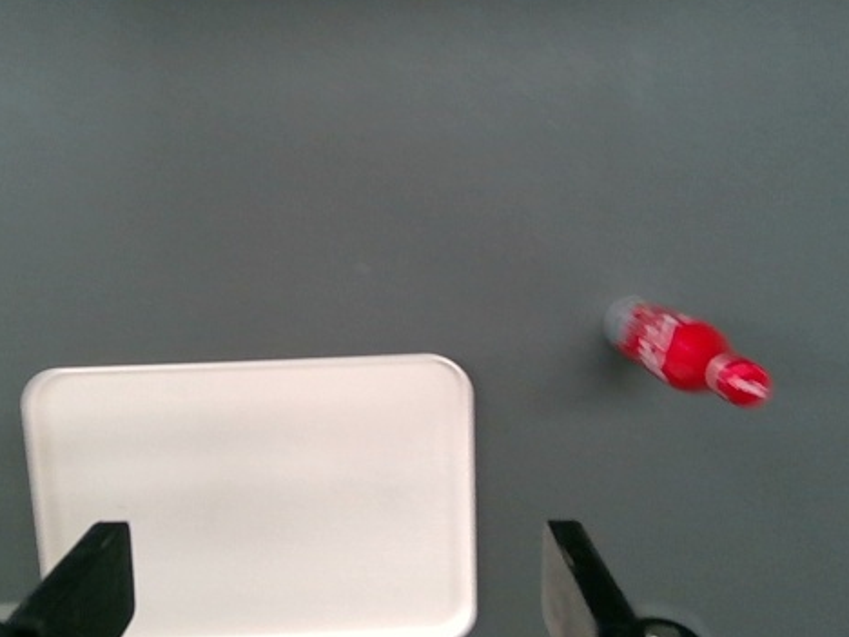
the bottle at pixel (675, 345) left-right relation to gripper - Right.
